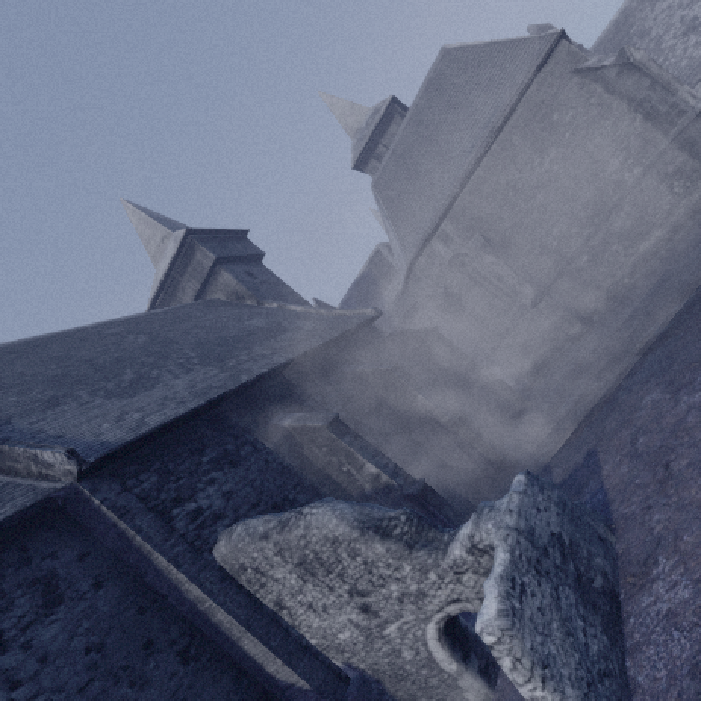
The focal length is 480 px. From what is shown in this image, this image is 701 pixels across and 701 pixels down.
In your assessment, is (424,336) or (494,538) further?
(424,336)

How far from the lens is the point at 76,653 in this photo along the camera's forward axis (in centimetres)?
676

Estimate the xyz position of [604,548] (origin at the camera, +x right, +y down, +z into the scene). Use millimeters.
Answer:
(3568, 2776, 6284)

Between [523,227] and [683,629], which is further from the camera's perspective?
[523,227]

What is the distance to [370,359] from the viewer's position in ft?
55.7

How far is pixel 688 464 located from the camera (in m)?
6.34

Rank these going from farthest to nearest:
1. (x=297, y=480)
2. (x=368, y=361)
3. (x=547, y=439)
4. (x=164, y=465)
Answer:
(x=368, y=361) → (x=547, y=439) → (x=297, y=480) → (x=164, y=465)

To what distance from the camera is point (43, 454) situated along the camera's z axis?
8.05 metres

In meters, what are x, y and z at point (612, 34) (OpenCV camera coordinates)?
(16.09, -19.21, 29.46)

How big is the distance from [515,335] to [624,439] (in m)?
12.6

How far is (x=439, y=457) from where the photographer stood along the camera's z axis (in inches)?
564

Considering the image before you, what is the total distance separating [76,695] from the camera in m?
6.39

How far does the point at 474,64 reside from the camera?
1985 cm

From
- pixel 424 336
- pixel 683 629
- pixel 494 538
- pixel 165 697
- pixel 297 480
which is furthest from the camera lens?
pixel 424 336

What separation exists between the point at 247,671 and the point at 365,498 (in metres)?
4.20

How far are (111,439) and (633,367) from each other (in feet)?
37.1

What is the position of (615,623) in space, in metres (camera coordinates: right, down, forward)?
(3.10, 3.18, 5.17)

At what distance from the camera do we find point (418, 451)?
550 inches

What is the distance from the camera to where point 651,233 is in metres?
17.1

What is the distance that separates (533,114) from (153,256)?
56.7 feet

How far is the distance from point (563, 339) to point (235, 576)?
16.7 metres

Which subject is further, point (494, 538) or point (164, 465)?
point (164, 465)

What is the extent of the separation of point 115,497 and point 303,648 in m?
3.92
